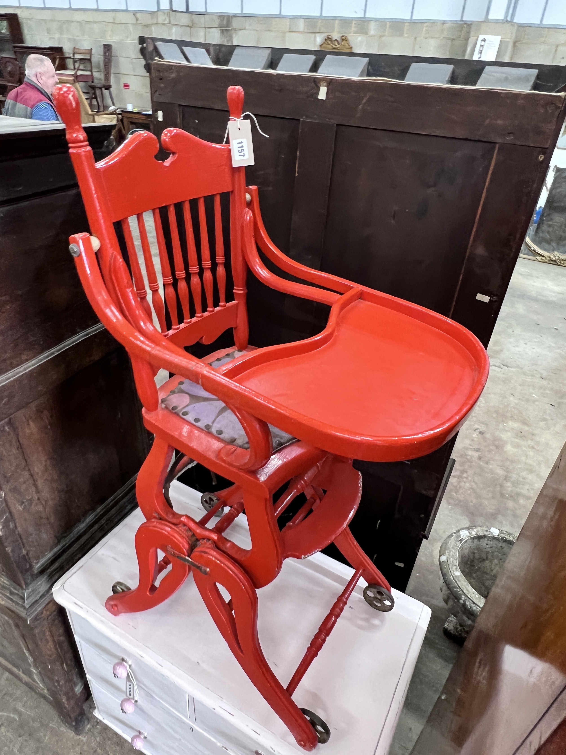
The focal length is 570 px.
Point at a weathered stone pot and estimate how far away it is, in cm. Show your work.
Pixel: (470, 574)
Opposite edges: (450, 639), (485, 527)
Apparent size = sqrt((485 - 450)^2 + (639 - 527)^2) = 117 px
Actual size ≈ 33.5 cm
Distance = focal length * actual size / apparent size = 570 * 33.5 / 117 = 163.2 cm
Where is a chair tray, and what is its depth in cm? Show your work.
Pixel: (372, 380)
Opposite edges: (227, 376), (485, 376)
Apparent size = 485 - 227 = 258 px
Actual size ≈ 40.1 cm
Distance = focal length * actual size / apparent size = 570 * 40.1 / 258 = 88.6 cm
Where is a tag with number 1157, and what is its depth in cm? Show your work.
Pixel: (241, 143)
Opposite edges: (238, 121), (243, 165)
Apparent size = sqrt((243 - 238)^2 + (165 - 121)^2) = 44 px
Actual size ≈ 8.3 cm
Distance = focal length * actual size / apparent size = 570 * 8.3 / 44 = 107.5 cm
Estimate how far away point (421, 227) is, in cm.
118.3
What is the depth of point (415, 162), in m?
1.14
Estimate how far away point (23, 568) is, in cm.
121.2
